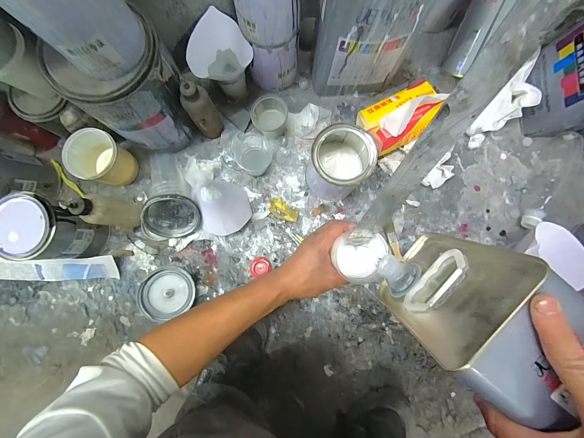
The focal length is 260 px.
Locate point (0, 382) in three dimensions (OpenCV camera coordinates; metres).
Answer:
(-0.564, 0.317, 0.511)

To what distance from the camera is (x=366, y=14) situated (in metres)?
0.359

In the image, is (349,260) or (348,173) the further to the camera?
(348,173)

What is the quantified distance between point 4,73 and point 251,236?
427 millimetres

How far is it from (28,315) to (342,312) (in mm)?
621

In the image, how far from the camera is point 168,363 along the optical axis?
29.4 cm

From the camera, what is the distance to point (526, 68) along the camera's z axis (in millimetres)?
521

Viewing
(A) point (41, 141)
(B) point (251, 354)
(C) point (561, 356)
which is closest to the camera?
(C) point (561, 356)

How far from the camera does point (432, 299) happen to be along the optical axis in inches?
9.75

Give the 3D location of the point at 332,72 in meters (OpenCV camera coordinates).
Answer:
(0.075, -0.272, 0.491)

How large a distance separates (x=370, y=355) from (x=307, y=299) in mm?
162

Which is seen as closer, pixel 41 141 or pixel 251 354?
pixel 251 354

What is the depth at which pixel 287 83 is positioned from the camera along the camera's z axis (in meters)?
0.564

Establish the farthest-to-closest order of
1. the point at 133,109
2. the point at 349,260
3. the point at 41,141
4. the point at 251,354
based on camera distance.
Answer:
the point at 41,141
the point at 251,354
the point at 133,109
the point at 349,260

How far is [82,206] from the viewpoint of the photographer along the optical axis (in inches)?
15.79

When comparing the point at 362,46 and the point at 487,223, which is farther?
the point at 487,223

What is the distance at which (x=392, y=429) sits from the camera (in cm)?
46.0

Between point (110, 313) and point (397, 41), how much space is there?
0.713m

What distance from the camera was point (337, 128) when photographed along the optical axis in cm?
43.7

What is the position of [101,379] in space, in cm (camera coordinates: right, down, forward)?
(-18.3, 15.4, 25.4)

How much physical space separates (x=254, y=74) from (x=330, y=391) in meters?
0.645

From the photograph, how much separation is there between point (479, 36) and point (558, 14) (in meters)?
0.460

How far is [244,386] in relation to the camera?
18.21 inches
